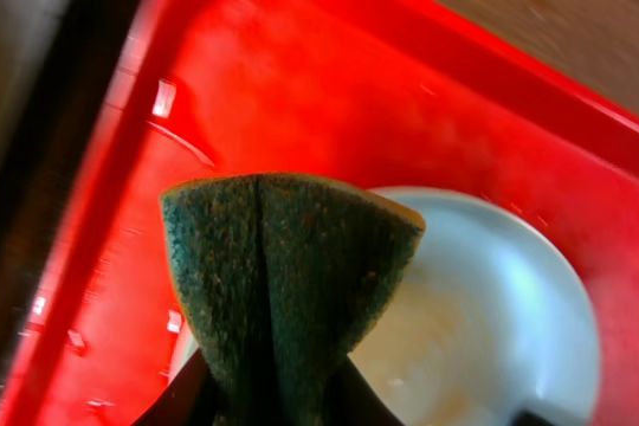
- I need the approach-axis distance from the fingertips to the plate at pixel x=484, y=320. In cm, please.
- I'd say 7.0 centimetres.
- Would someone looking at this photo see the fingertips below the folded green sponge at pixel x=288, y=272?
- Yes.
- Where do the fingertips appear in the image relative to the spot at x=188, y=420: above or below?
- In the image, the fingertips are above the spot at x=188, y=420.
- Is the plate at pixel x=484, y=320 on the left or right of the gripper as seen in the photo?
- right
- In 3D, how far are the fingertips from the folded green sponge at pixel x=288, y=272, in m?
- Approximately 0.038 metres.
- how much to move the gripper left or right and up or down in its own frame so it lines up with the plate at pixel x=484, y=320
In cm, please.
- It's 10.1 centimetres to the right and 5.3 centimetres down in the gripper's frame.
